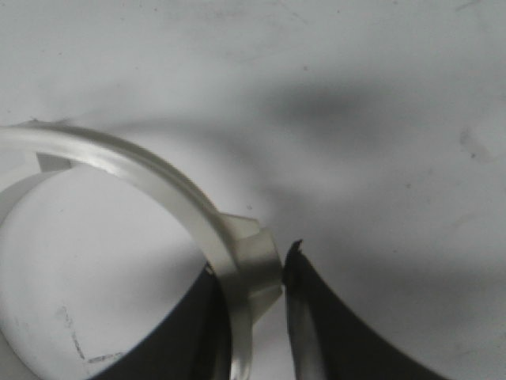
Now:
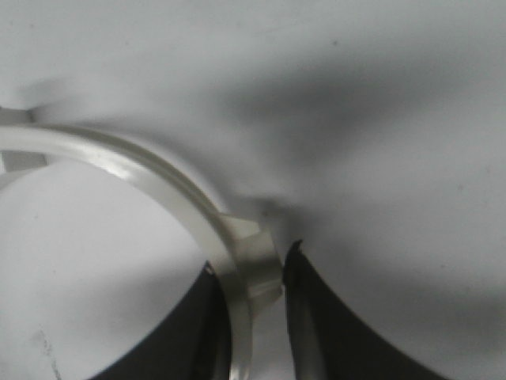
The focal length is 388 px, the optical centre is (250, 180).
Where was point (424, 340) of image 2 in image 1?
[386, 312]
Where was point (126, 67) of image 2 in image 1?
[138, 86]
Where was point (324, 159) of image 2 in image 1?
[300, 161]
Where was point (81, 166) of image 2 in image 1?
[100, 168]
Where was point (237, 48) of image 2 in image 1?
[228, 71]
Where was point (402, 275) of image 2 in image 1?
[366, 257]
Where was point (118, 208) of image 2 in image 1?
[131, 203]
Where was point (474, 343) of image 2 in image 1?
[428, 315]
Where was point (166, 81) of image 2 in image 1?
[170, 97]
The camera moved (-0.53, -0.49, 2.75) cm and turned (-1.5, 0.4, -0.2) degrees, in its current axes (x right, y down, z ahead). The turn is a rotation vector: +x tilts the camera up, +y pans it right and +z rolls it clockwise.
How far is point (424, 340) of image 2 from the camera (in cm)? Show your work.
Match in image 1: (386, 312)
Lens distortion: small
Corrected for the turn = (386, 312) rotated by (1.5, -0.4, 0.2) degrees = (381, 301)
Parallax in x = 381 - 424 = -43 px
Pixels from centre = 381 - 250 = 131 px
Depth = (focal length · move right - pixels from centre · move ahead) / parallax = (388 · (-0.53) - 131 · 2.75) / (-43) = (-205.64 - 360.25) / (-43) = -565.89 / (-43) = 13.2 cm
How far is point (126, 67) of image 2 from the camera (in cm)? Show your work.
Match in image 1: (138, 86)
Lens distortion: small
Corrected for the turn = (138, 86) rotated by (1.5, -0.4, 0.2) degrees = (135, 75)
Parallax in x = 135 - 126 = 9 px, too small to triangulate
Depth ≈ 13.3 cm
